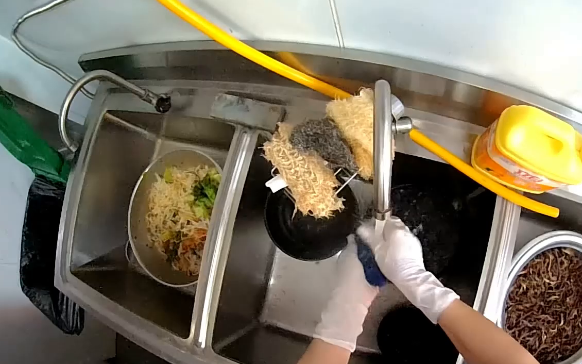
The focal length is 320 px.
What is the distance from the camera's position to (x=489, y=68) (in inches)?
14.00

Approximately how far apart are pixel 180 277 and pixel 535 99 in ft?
3.145

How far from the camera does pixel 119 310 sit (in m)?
0.629

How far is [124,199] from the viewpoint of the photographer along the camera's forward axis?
856 mm

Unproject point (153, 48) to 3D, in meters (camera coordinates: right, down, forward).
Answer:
(-0.325, -0.307, 0.632)

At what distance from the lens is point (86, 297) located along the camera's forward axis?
660mm

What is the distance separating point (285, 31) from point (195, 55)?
0.260 m

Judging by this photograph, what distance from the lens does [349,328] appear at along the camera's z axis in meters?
0.392

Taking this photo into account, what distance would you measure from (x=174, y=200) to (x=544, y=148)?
904mm

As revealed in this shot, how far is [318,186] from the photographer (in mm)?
409

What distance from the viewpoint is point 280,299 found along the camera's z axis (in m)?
0.793

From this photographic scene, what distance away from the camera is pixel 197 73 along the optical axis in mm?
654

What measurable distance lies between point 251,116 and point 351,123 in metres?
0.256

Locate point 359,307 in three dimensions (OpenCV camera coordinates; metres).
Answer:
(0.093, 0.176, 0.413)

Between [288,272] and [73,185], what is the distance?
65.5cm

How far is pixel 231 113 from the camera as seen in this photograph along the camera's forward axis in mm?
592

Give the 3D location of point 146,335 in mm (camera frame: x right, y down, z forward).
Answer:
(-338, 323, 594)
